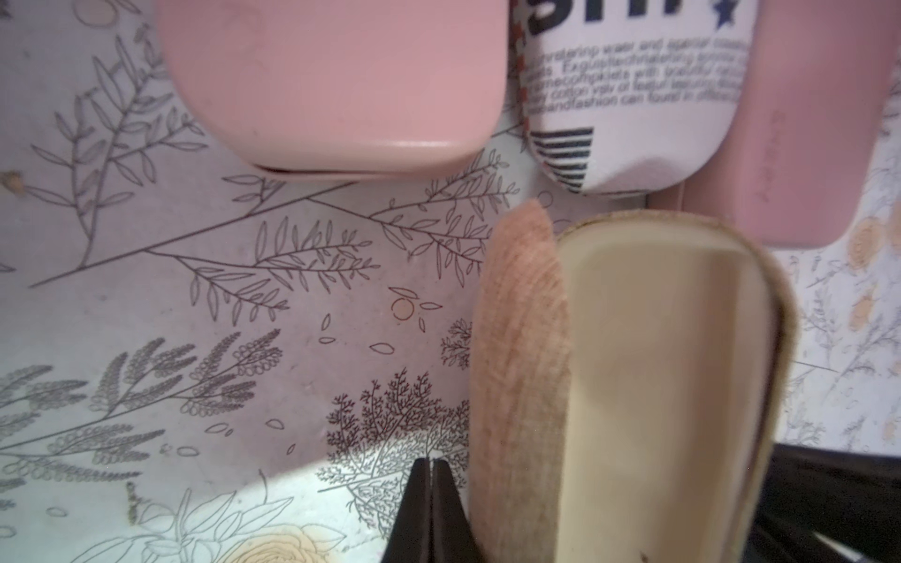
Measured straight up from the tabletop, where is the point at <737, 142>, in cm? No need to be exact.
3cm
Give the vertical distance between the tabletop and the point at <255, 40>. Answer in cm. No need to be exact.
3cm
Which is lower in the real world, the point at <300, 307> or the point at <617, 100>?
the point at <300, 307>
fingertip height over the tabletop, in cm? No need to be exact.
2cm
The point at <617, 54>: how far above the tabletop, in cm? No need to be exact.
3cm
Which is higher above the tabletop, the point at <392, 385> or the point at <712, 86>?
the point at <712, 86>
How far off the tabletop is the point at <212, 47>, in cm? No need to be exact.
3cm
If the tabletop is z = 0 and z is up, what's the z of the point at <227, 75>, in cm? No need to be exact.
3cm
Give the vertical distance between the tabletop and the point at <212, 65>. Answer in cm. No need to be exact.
3cm
